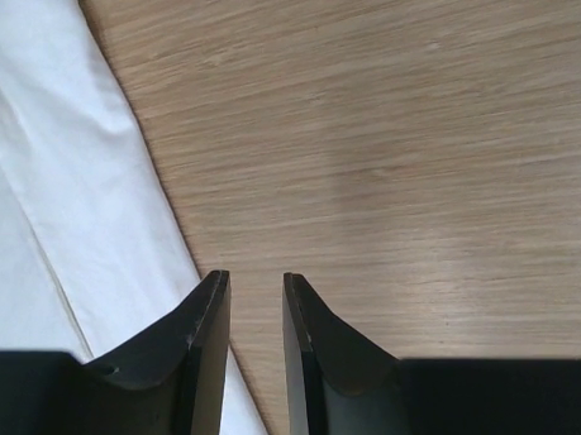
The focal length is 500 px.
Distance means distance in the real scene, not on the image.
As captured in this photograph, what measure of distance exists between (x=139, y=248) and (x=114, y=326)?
0.199ft

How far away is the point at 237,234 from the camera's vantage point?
10.48 inches

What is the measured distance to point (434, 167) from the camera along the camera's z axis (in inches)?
8.76

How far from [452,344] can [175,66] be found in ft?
0.643

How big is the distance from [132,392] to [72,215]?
277mm

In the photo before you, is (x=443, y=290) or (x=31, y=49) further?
(x=31, y=49)

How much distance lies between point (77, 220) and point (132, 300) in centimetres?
5.9

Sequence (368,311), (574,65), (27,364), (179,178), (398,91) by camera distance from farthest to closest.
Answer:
(179,178) > (368,311) > (398,91) > (574,65) > (27,364)

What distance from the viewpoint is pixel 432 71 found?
214mm

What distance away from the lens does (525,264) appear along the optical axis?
0.718ft

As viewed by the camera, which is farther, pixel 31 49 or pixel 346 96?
pixel 31 49

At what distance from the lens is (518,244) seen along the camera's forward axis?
0.218m

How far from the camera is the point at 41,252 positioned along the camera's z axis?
313mm

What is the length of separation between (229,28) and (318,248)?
11.7cm

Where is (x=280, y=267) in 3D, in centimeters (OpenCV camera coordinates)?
(-0.6, 2.6, 26.1)

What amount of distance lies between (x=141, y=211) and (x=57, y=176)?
6.2cm

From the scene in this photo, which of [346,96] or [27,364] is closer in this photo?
[27,364]

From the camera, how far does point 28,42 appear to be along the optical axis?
0.274 metres

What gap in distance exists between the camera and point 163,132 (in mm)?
267

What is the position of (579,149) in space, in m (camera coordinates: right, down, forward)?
(0.114, -0.027, 0.202)

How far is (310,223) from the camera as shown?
0.250m

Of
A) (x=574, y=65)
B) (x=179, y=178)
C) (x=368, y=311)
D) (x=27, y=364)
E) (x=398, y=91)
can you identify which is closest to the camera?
(x=27, y=364)

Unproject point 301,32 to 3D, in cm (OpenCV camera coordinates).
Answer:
(0.5, -8.5, 22.9)
